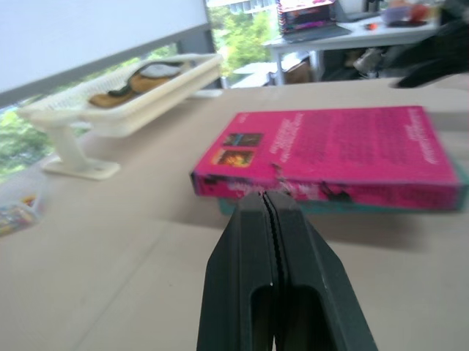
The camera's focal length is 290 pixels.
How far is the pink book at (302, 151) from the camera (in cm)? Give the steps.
Real size ≈ 22.6 cm
Opposite edges: (209, 146), (449, 159)
Size in the image = √((449 − 209)² + (159 − 146)²) = 240 px
Depth = focal length × real size ÷ size in the image = 290 × 22.6 ÷ 240 = 27.3 cm
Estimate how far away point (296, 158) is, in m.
0.278
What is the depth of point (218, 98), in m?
0.663
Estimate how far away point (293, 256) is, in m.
0.064
